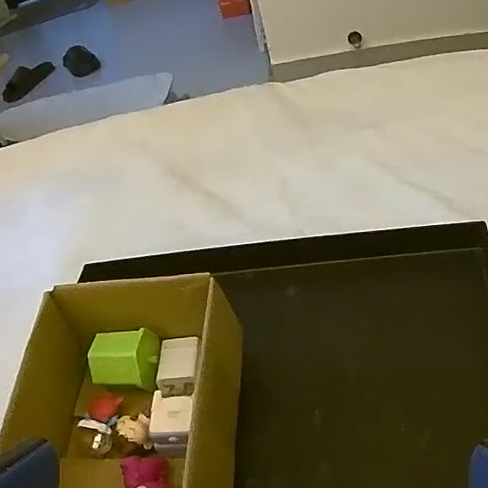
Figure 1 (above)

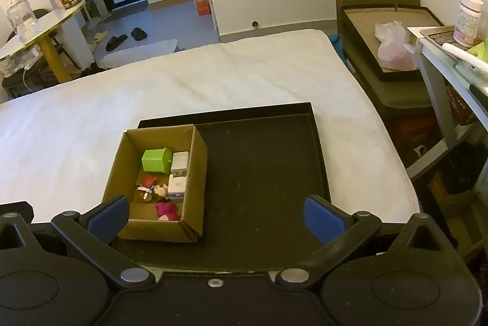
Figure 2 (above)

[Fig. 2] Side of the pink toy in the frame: left.
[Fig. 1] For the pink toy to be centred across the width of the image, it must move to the right.
